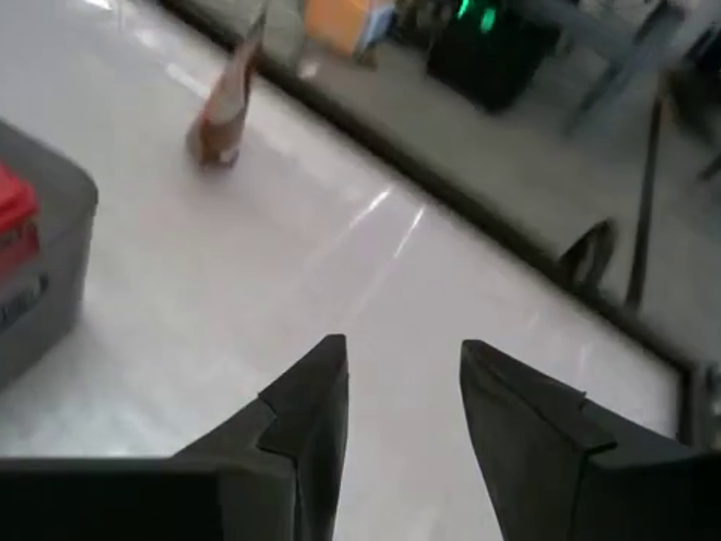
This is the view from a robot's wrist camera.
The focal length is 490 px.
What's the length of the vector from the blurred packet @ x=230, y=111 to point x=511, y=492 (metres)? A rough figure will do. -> approximately 0.31 metres
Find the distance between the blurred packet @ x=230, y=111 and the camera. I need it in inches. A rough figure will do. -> approximately 13 inches
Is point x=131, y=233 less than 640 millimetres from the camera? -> yes
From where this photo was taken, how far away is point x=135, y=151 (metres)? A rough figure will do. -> approximately 0.34 metres
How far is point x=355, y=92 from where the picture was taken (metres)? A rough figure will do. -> approximately 2.37 metres
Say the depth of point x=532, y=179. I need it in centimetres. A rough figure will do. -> approximately 254 centimetres
